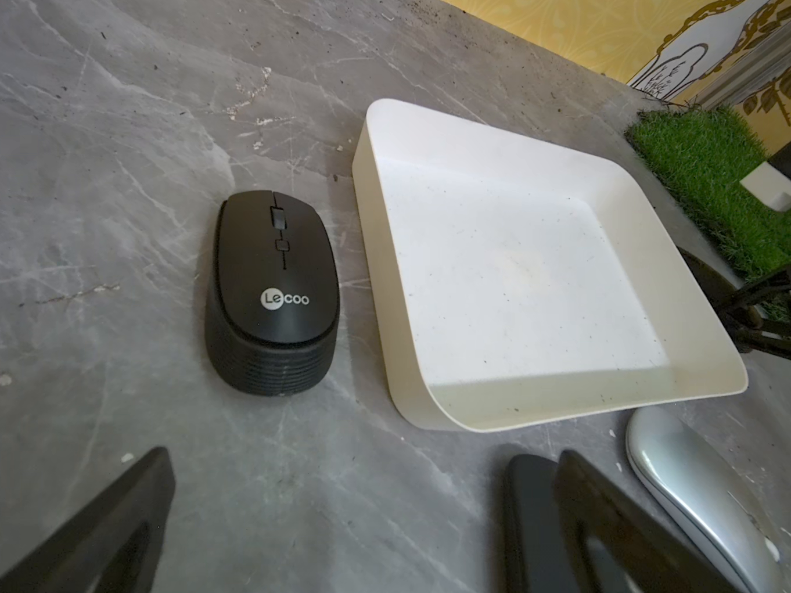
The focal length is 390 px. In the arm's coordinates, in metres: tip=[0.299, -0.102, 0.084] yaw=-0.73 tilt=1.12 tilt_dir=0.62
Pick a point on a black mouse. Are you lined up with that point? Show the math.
Black mouse: pixel (270, 324)
Going straight down, the gripper lands at: (276, 497)
Gap right in the picture: about -0.017 m
Gap up in the picture: about 0.053 m
Picture right, in the arm's axes = (cos(yaw), sin(yaw)) = (cos(-0.73), sin(-0.73)) = (0.745, -0.667)
Picture up, in the arm's axes = (-sin(yaw), cos(yaw)) = (0.667, 0.745)
Move = gap right * picture right + gap up * picture up = -0.017 * (0.745, -0.667) + 0.053 * (0.667, 0.745) = (0.023, 0.051) m
New position = tip + move = (0.299, -0.102) + (0.023, 0.051) = (0.322, -0.051) m
Length of the move = sqrt(0.023^2 + 0.051^2) = 0.056 m
Lined up (within 0.02 m)? 0.056 >= 0.02, so no
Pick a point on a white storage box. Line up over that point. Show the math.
White storage box: pixel (546, 315)
Going straight down, the gripper lands at: (276, 497)
Gap right in the picture: about 0.179 m
Gap up in the picture: about 0.107 m
Picture right, in the arm's axes = (cos(yaw), sin(yaw)) = (cos(-0.73), sin(-0.73)) = (0.745, -0.667)
Picture up, in the arm's axes = (-sin(yaw), cos(yaw)) = (0.667, 0.745)
Move = gap right * picture right + gap up * picture up = 0.179 * (0.745, -0.667) + 0.107 * (0.667, 0.745) = (0.205, -0.040) m
New position = tip + move = (0.299, -0.102) + (0.205, -0.040) = (0.504, -0.142) m
Length of the move = sqrt(0.205^2 + (-0.040)^2) = 0.209 m
Lined up already (within 0.02 m)? 0.209 >= 0.02, so no
